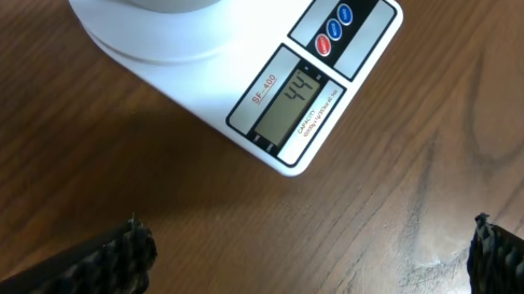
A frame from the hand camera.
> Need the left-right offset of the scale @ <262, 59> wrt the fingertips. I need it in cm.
Left 3.5 centimetres.
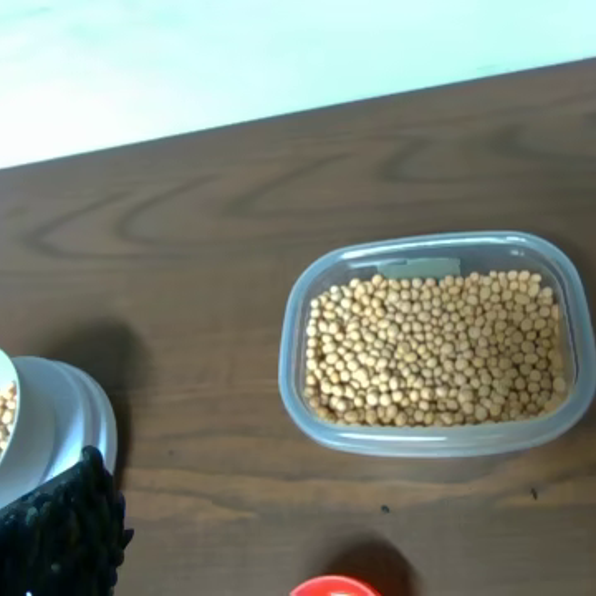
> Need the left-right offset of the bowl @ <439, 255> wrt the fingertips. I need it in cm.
Right 4.1 centimetres.
